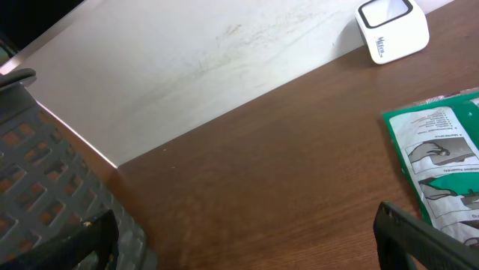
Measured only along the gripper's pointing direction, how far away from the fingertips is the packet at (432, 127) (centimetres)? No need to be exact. 17
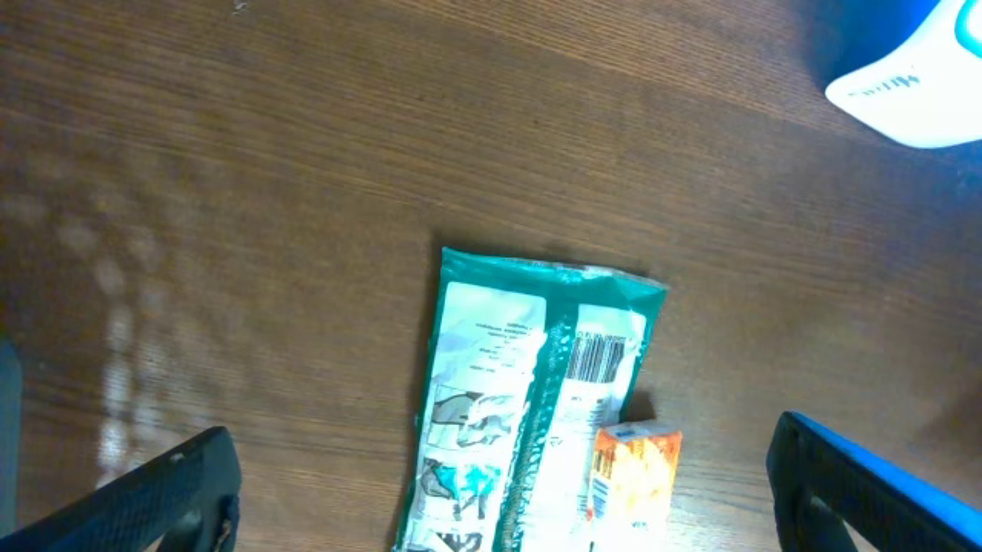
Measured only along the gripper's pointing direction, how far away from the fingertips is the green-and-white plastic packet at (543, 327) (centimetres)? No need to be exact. 18
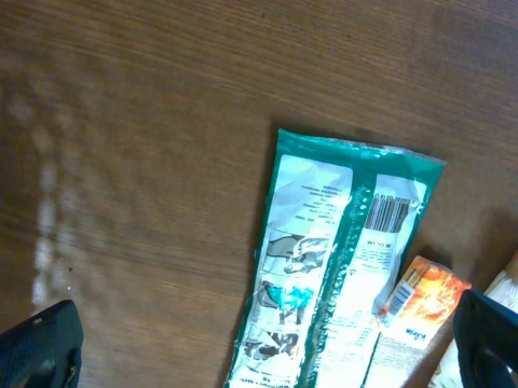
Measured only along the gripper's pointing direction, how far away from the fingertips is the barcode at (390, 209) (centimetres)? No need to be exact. 18
